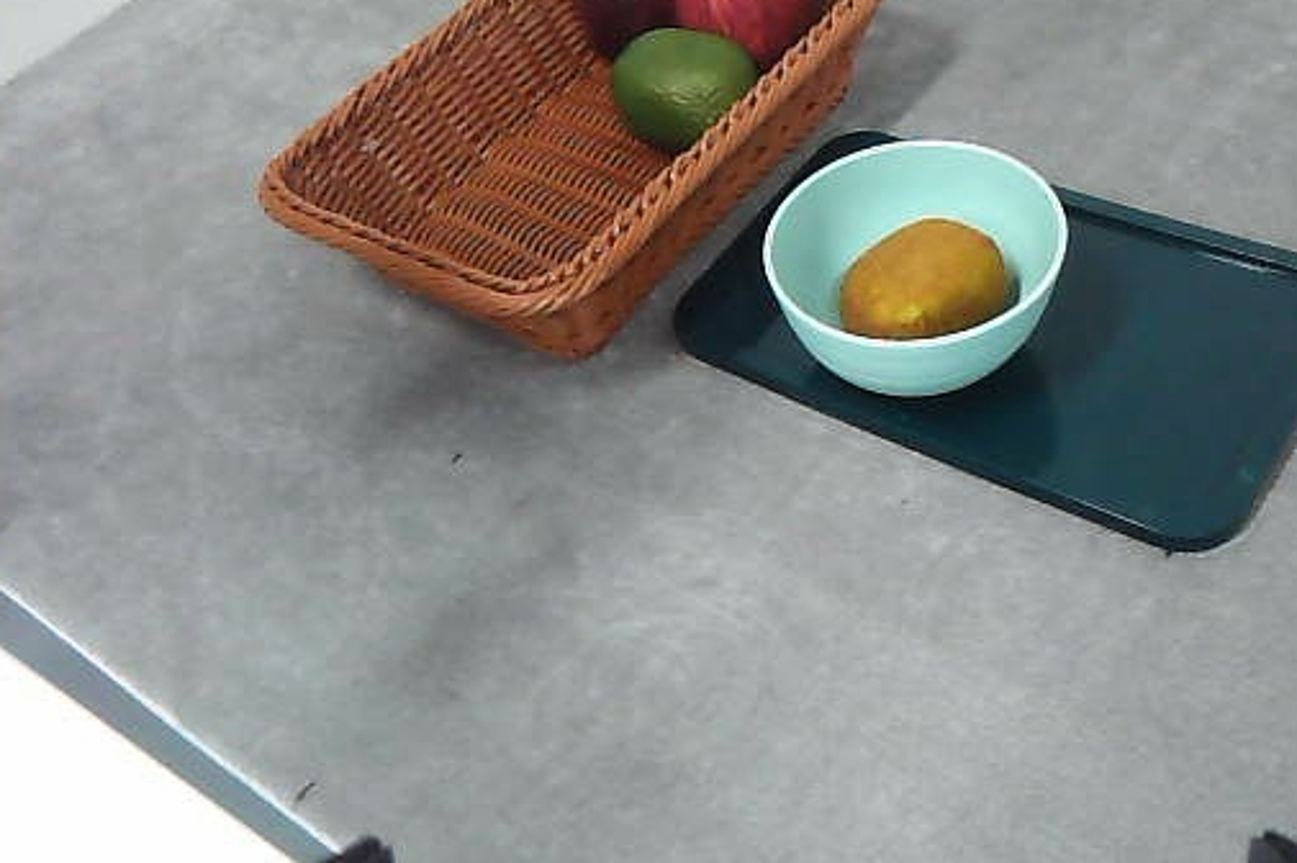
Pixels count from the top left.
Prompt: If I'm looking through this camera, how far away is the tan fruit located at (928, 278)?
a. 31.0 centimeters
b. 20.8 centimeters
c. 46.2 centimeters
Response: c. 46.2 centimeters

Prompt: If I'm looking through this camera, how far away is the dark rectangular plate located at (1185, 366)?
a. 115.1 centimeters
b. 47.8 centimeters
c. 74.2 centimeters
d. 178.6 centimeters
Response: b. 47.8 centimeters

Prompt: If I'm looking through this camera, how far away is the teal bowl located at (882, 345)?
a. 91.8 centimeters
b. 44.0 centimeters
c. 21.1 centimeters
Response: b. 44.0 centimeters

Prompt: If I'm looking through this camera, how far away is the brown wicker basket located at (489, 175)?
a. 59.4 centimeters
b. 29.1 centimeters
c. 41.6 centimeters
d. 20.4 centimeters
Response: a. 59.4 centimeters

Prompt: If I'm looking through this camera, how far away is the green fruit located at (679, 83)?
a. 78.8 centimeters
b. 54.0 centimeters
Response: b. 54.0 centimeters

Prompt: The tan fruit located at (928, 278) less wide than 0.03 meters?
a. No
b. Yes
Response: a. No

